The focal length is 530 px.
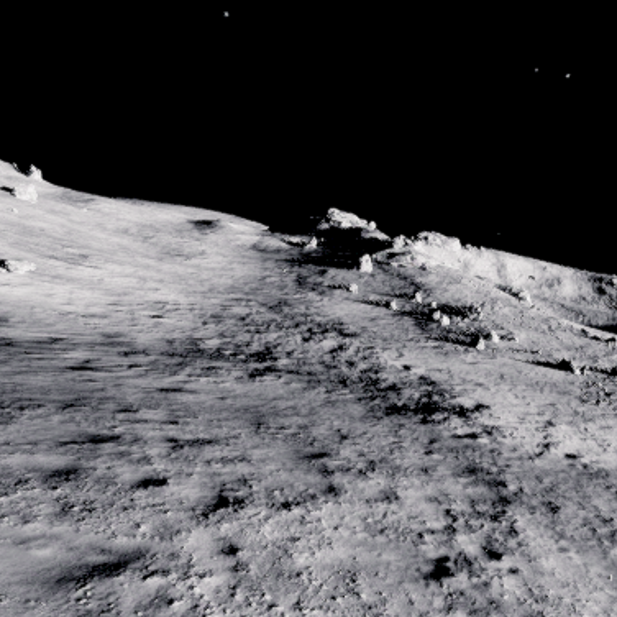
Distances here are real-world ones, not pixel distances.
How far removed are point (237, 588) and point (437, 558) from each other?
10.4 feet

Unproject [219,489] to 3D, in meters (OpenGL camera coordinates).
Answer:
(-1.31, -2.67, -8.13)

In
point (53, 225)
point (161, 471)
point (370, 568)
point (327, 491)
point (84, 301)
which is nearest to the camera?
point (370, 568)

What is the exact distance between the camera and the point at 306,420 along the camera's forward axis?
14.2 metres

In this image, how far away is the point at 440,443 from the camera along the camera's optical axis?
48.2 ft

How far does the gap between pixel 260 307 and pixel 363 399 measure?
91.6 ft

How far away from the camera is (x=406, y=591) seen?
250 inches

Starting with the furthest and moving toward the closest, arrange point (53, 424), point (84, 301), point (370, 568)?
point (84, 301) > point (53, 424) > point (370, 568)

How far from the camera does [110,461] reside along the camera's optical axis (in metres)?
8.36

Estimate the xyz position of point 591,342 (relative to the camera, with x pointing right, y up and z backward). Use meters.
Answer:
(33.77, -3.93, -61.63)

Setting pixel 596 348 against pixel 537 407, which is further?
pixel 596 348

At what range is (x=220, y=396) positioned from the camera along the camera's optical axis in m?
15.4

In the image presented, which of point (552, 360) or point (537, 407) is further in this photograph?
point (552, 360)

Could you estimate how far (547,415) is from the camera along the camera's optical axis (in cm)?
2362

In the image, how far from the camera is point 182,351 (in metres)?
23.6

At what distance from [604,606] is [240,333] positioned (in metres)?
26.3

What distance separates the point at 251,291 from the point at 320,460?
4980cm

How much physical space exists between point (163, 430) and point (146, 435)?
590mm

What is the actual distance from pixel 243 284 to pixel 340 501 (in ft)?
187

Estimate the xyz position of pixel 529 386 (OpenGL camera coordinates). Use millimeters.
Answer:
(13258, -4612, -31361)

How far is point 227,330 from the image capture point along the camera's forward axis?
32.5 meters

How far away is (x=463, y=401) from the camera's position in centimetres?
2341
